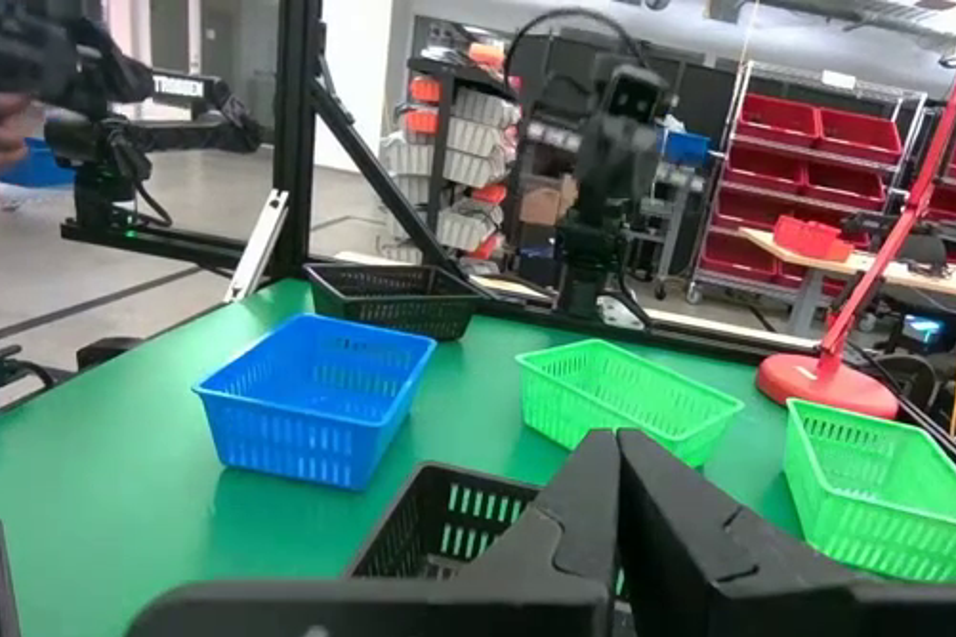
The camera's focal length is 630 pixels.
(1) Should the gripper move down or up in the image to stay away from the green basket at (899, 517)?
Solution: up
(2) For the blue basket at (334, 428), the stationary target, which direction must the green basket at (899, 517) be moved horizontally in the image?
Solution: left
(3) do the fingertips overshoot the green basket at (899, 517) when the gripper goes 36 centimeters forward? Write 1 for yes and 0 for no.
Solution: 1
